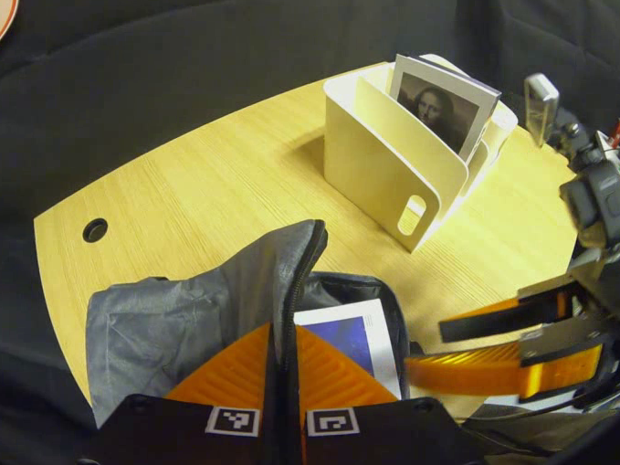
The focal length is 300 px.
Question: Could you estimate how far the cream shelf near x=389, y=163 is from the camera in m? Format: JSON
Answer: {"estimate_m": 0.354}

Question: I'd like the distance from the camera to the bag near x=193, y=313. Give it in m. Format: JSON
Answer: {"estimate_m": 0.327}

Question: Find the distance between the spot at pixel x=315, y=269 and the camera. Give it in m. Format: JSON
Answer: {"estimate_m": 0.414}

Question: Which is at a greater distance from the camera, the spot at pixel x=353, y=369 or the spot at pixel x=181, y=40? Format: JSON
Answer: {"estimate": "spot at pixel x=181, y=40"}

Question: Estimate, in the real 3D scene, the distance from the cream shelf near x=389, y=163 to the bag near x=193, y=313. Give it in m. Format: JSON
Answer: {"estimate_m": 0.327}

Question: From the camera, how far is the spot at pixel x=363, y=196 in m? Format: JSON
Answer: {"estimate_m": 0.450}

